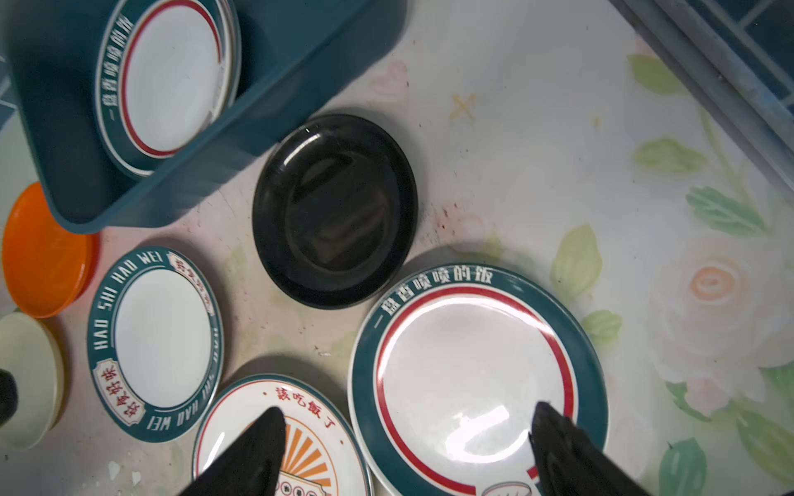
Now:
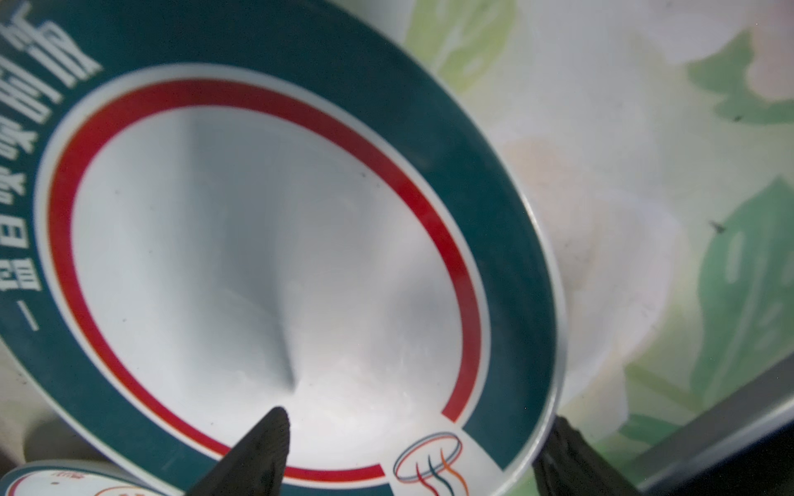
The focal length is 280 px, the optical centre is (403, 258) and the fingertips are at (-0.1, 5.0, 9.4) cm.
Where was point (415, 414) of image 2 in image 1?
[509, 467]
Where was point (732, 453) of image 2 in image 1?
out of view
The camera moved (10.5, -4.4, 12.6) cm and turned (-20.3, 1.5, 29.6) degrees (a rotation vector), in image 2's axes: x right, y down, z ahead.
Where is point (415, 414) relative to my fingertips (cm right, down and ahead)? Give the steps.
Same point in image 1: (509, 467)
Lens distortion: small
With the camera's turn undone = (509, 467) rotated by (20.3, -1.5, -29.6) degrees = (541, 281)
Shift in y = 281 - 414 = -133 px
Pixels from centre = 281 - 258 = 23 px
Depth = (focal length * move down - pixels from centre * move ahead) / shift = (280 * (-4.4) - 23 * 12.6) / (-133) = (-1232 - 289.8) / (-133) = -1521.8 / (-133) = 11.4 cm
Right of the camera: about 0.5 cm
Down from the camera: about 5.9 cm
From the fingertips = (right, down, depth) - fingertips = (0.5, 5.9, 11.4) - (-0.1, 5.0, 9.4) = (0.6, 0.9, 2.0) cm
Would the fingertips close on that exact spot? maybe
